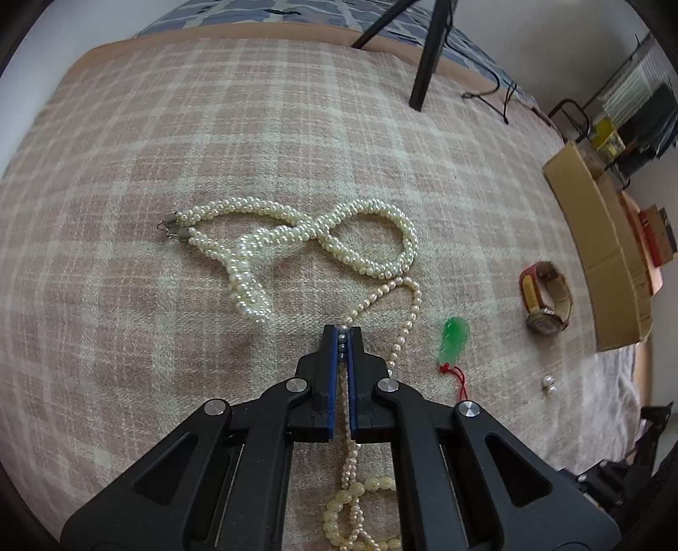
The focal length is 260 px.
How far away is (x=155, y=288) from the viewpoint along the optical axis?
105 mm

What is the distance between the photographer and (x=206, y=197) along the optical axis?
12.8 cm

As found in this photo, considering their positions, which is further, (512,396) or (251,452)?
(512,396)

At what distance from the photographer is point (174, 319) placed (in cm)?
10.3

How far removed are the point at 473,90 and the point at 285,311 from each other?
0.401 meters

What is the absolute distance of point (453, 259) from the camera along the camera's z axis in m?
0.155

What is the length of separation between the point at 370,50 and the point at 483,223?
0.886ft

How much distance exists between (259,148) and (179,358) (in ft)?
0.426

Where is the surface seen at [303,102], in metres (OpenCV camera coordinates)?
(-0.029, -0.130, 0.176)

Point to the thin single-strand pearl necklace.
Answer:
(410, 317)

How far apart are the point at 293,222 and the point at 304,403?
0.091 metres

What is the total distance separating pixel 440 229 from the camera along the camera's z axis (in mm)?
161

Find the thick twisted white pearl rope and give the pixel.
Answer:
(297, 233)

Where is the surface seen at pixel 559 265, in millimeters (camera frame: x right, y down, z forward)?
(219, -1, 192)

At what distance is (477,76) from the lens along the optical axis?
13.16 inches

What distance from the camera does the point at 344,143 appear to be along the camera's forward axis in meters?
0.168

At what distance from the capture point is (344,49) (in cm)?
23.5

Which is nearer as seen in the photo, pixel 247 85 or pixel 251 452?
pixel 251 452

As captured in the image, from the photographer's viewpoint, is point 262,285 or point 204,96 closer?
point 262,285
